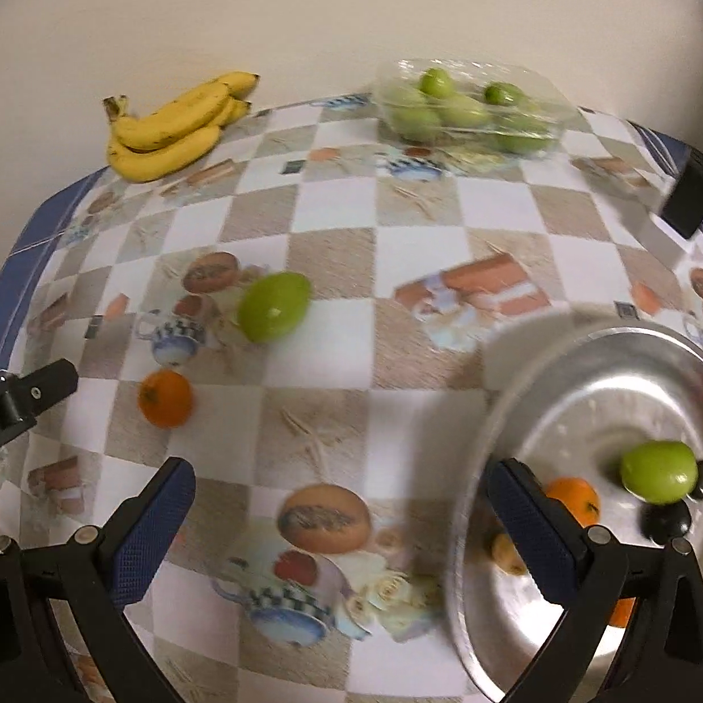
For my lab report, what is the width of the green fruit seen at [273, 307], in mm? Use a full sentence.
The breadth of the green fruit seen at [273, 307] is about 49 mm.
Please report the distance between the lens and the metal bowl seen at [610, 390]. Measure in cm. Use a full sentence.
The range from the camera to the metal bowl seen at [610, 390] is 16.5 cm.
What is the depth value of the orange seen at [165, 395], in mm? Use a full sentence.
The orange seen at [165, 395] lies at roughly 193 mm from the camera.
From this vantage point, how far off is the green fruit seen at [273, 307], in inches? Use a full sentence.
Looking through the camera, the green fruit seen at [273, 307] is about 7.8 in away.
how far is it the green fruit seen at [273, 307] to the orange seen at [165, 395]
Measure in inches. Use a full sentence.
The straight-line distance between the green fruit seen at [273, 307] and the orange seen at [165, 395] is 3.3 in.
